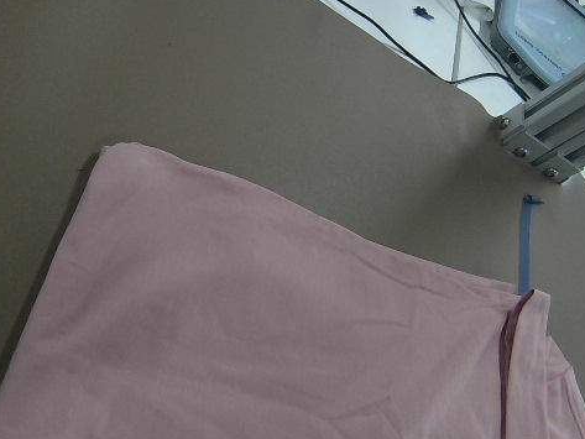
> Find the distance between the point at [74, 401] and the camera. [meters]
0.223 m
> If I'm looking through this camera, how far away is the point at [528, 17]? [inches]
29.7 in
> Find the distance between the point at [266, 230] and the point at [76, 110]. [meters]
0.112 m
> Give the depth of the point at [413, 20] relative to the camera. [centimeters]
66.3 cm
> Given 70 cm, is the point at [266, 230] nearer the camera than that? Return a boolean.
True
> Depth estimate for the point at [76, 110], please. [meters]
0.275 m
